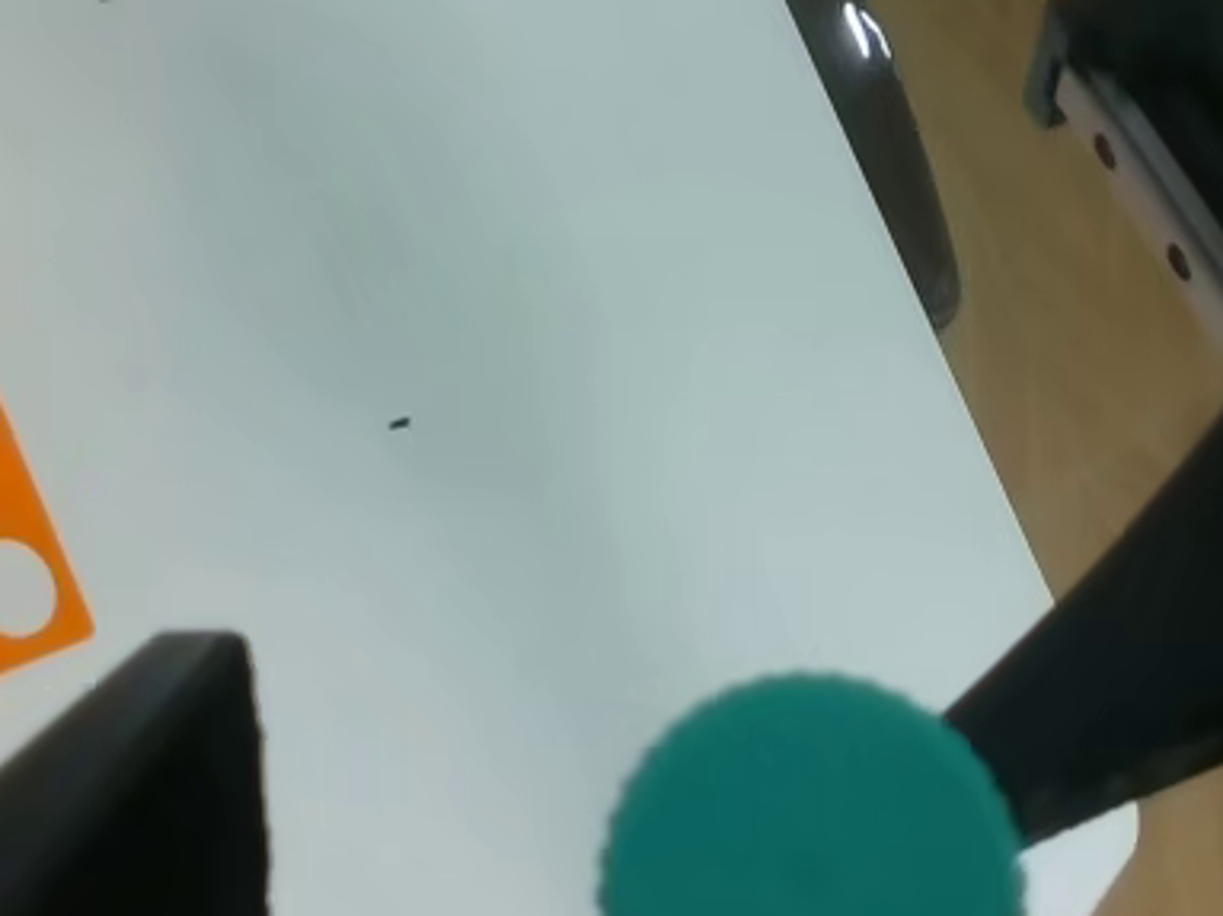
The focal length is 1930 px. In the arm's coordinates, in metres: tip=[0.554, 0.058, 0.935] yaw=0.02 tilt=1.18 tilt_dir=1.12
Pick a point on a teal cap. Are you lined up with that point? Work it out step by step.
Teal cap: at (812, 856)
Spot straight below the gripper: left of the image
Error right in the image ~ -0.016 m (as if seen from straight overhead; perspective puts the point's pixel right of the landing spot)
Error up in the image ~ -0.013 m
Image right, in the arm's axes = (cos(yaw), sin(yaw)) = (cos(0.02), sin(0.02)) = (1.000, 0.020)
Image up, in the arm's axes = (-sin(yaw), cos(yaw)) = (-0.020, 1.000)
Move = error right * image right + error up * image up = -0.016 * (1.000, 0.020) + (-0.013) * (-0.020, 1.000) = (-0.016, -0.013) m
New position = tip + move = (0.554, 0.058) + (-0.016, -0.013) = (0.538, 0.045) m
Distance to move = sqrt((-0.016)**2 + (-0.013)**2) = 0.021 m
Lined up (within 0.02 m)? 0.021 >= 0.02, so no
